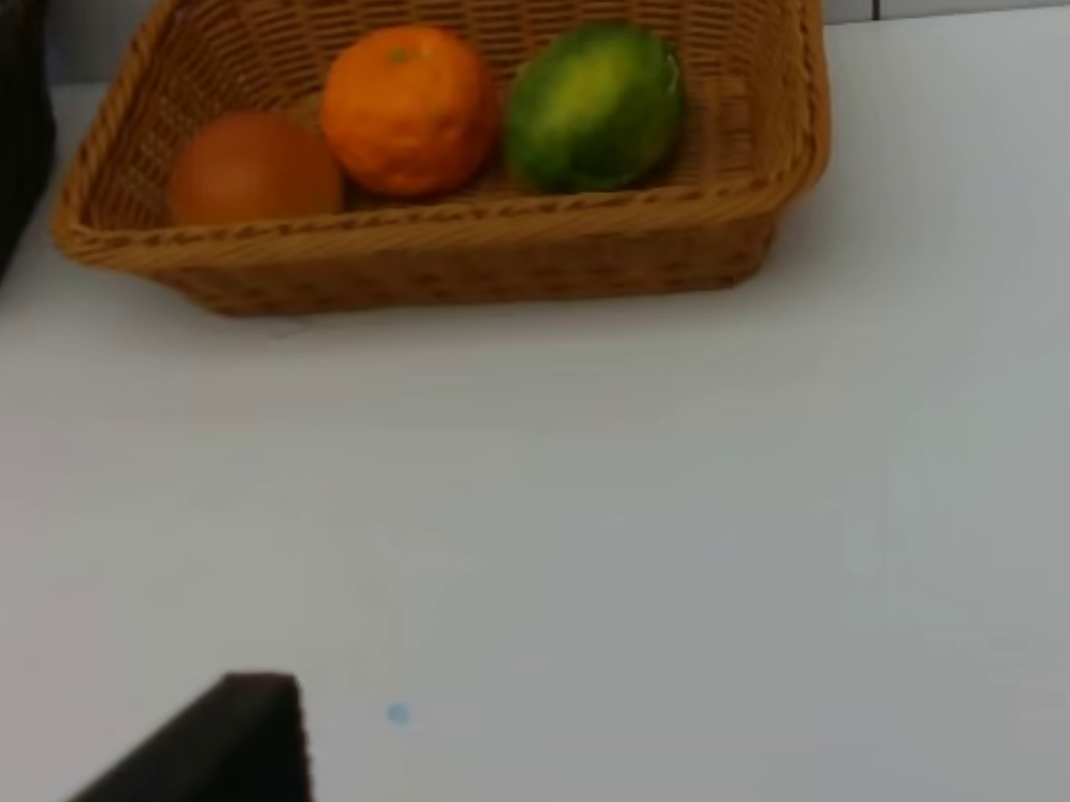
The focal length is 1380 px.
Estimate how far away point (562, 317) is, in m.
0.546
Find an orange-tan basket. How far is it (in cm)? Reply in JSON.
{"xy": [445, 255], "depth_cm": 51.1}
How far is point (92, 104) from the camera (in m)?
0.678
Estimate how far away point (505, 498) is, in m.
0.485
